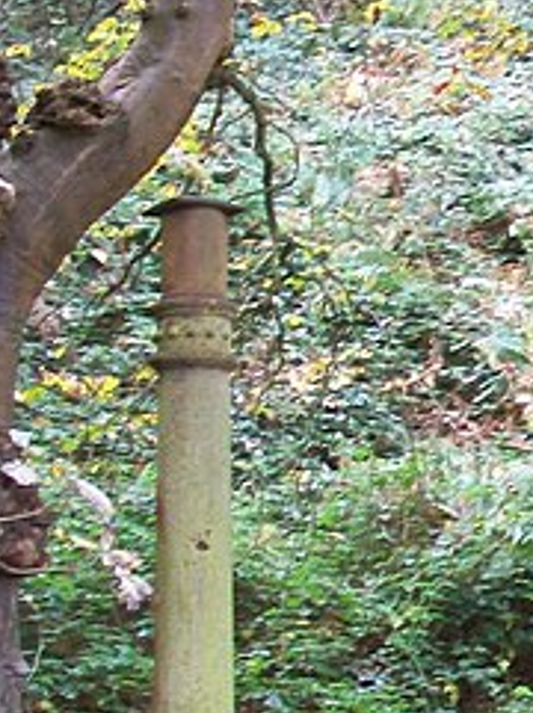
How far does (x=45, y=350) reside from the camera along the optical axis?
12208 mm

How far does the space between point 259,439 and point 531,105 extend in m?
4.63

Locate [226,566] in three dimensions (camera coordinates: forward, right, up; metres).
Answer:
(4.50, -0.10, -0.51)

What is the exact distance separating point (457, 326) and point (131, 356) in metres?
2.30

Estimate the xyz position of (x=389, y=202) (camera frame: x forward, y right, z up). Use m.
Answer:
(14.05, 0.92, 1.15)

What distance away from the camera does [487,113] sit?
14.6 metres

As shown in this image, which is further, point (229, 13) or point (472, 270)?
point (472, 270)

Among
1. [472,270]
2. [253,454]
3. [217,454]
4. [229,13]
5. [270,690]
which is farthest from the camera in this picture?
[472,270]

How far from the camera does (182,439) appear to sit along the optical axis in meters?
4.53

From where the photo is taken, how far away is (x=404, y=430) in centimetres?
1119

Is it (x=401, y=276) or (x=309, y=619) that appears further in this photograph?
(x=401, y=276)

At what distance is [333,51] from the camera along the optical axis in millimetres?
14039

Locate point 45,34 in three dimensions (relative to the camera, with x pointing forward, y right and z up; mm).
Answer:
(11796, -1394, 2033)

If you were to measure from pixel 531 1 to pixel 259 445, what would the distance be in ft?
17.9

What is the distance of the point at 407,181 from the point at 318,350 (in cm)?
341

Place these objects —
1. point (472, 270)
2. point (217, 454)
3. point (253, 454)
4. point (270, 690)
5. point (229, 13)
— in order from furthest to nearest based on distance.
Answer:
point (472, 270) > point (253, 454) > point (270, 690) > point (229, 13) > point (217, 454)

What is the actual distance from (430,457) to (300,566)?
1.07 meters

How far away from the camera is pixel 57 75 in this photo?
26.9 feet

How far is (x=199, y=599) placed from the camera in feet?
14.6

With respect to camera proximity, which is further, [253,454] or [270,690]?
[253,454]

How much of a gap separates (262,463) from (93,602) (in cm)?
205

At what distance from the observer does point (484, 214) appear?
1414cm

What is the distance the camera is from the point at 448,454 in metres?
10.5
